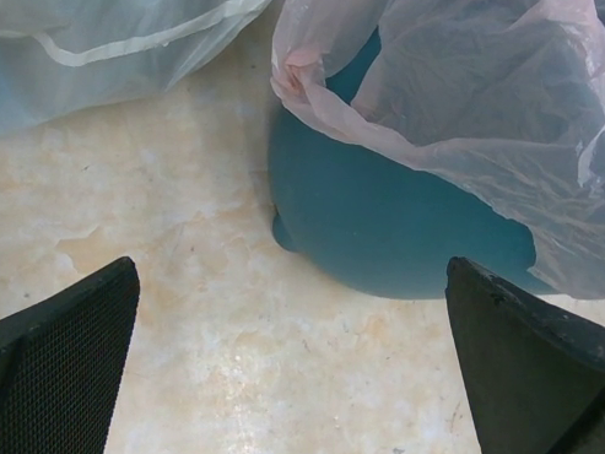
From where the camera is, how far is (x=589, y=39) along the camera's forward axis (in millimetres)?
166

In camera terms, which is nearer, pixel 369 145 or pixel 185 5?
pixel 369 145

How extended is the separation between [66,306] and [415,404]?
15.56 inches

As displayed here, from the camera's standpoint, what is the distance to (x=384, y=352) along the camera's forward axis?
446mm

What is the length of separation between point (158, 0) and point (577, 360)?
244 mm

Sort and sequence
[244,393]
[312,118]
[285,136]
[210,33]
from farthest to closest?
1. [244,393]
2. [285,136]
3. [210,33]
4. [312,118]

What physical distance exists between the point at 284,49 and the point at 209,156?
149 millimetres

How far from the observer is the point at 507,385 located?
0.354 feet

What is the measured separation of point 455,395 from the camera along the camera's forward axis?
475mm

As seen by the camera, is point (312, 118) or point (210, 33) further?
point (210, 33)

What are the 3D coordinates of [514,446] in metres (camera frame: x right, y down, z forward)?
(0.041, 0.043, 0.105)

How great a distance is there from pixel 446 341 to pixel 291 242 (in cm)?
17.9

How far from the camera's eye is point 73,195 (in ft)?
1.138

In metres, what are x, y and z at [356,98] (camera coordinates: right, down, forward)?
(0.027, -0.065, 0.265)

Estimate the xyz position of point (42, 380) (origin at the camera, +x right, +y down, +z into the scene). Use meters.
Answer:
(-0.046, 0.027, 0.093)

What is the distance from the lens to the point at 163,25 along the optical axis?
0.884 feet

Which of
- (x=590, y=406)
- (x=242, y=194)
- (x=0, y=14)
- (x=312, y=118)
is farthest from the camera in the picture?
(x=242, y=194)

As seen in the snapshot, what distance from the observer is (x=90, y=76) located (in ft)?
0.867

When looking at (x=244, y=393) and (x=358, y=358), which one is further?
(x=358, y=358)

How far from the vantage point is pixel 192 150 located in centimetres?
39.6

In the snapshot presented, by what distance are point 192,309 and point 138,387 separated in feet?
0.199

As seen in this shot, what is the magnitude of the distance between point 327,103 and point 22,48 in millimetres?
151

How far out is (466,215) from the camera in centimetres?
25.7
